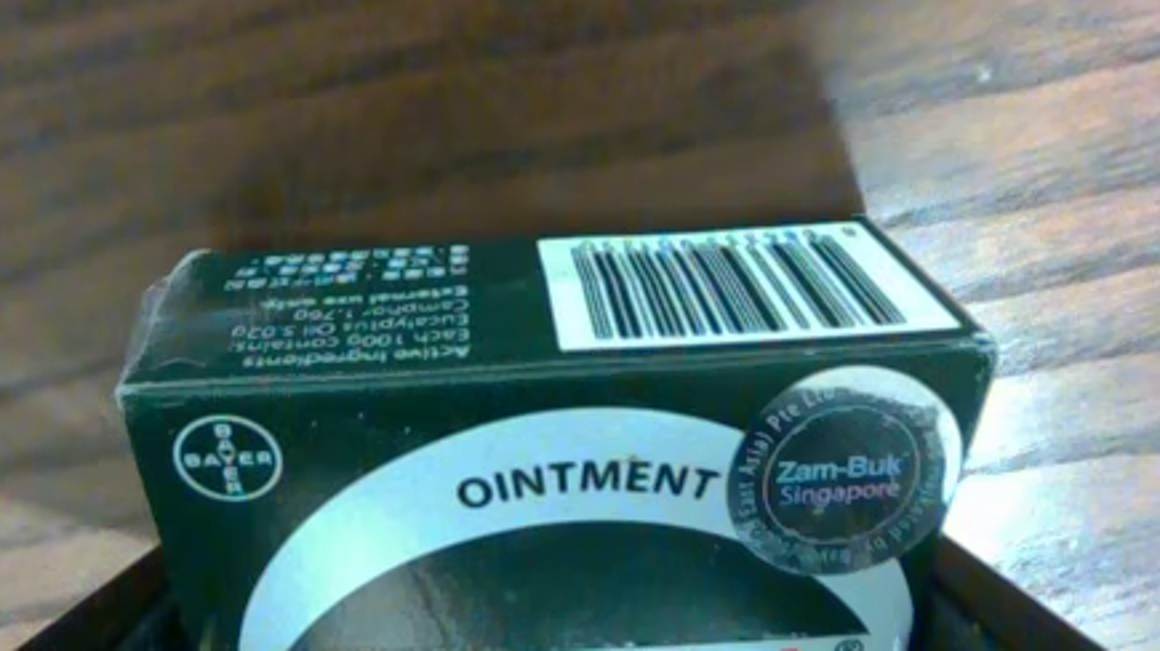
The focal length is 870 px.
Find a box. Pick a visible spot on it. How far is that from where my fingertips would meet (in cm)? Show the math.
Where the fingertips would meet: at (522, 545), depth ≈ 9.5 cm
Box: at (553, 468), depth ≈ 6.4 cm
Ahead = object depth - fingertip depth = 6.4 - 9.5 = -3.1 cm
Right of the fingertips ≈ 0.3 cm
Down from the fingertips ≈ -1.7 cm
Distance = √(ahead² + right² + down²) = √((-3.1)² + 0.3² + (-1.7)²) = 3.5 cm
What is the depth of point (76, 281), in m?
0.082
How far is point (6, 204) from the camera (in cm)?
7.8
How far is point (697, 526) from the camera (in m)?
0.067
